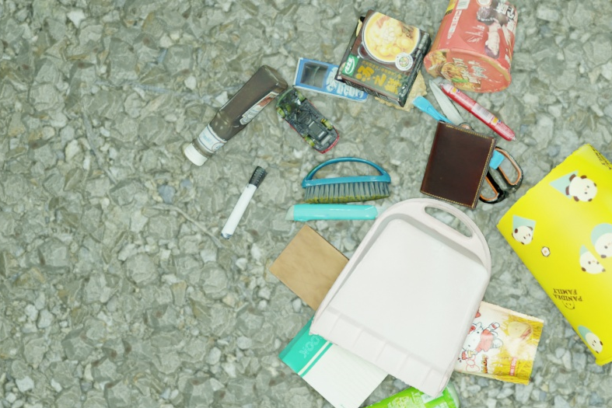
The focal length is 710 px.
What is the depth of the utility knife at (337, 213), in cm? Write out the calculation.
Opposite edges: (287, 212), (378, 212)
Physical size parallel to the image plane: about 14.9 cm
Apparent size = 378 - 287 = 91 px
Depth = focal length * physical size / apparent size = 710 * 14.9 / 91 = 116.3 cm
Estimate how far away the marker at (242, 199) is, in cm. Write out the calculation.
Opposite edges: (263, 168), (223, 238)
Physical size parallel to the image plane: about 13.2 cm
Apparent size = sqrt((263 - 223)^2 + (238 - 168)^2) = 81 px
Depth = focal length * physical size / apparent size = 710 * 13.2 / 81 = 115.7 cm
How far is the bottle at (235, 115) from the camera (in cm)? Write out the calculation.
Opposite edges: (190, 161), (278, 73)
Physical size parallel to the image plane: about 19.8 cm
Apparent size = sqrt((278 - 190)^2 + (161 - 73)^2) = 124 px
Depth = focal length * physical size / apparent size = 710 * 19.8 / 124 = 113.4 cm
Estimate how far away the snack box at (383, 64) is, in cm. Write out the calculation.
Opposite edges: (400, 20), (370, 94)
Physical size parallel to the image plane: about 12.3 cm
Apparent size = sqrt((400 - 370)^2 + (94 - 20)^2) = 80 px
Depth = focal length * physical size / apparent size = 710 * 12.3 / 80 = 109.2 cm
